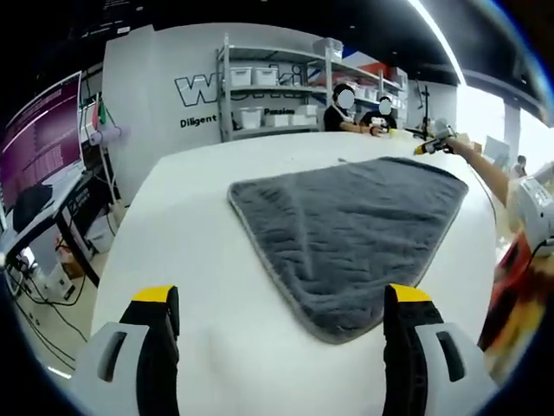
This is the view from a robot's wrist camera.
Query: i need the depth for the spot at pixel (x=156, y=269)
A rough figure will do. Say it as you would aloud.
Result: Seven inches
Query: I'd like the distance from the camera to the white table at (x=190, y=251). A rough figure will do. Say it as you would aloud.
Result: Eight inches
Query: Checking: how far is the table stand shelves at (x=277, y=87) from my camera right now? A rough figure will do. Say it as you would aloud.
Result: Seventy-six inches
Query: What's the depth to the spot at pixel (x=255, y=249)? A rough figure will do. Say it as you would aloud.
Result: Nine inches
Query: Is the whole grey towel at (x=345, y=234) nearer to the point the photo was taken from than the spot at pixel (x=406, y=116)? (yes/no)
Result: Yes
